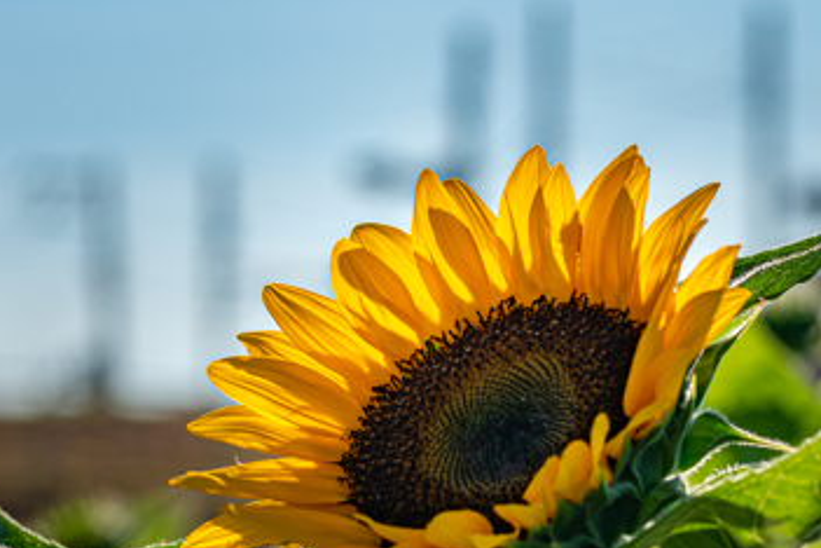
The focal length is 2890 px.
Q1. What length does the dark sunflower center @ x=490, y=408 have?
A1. 7.5 cm

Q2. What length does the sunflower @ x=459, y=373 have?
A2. 14.7 cm

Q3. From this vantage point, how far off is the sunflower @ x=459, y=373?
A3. 67.3 cm

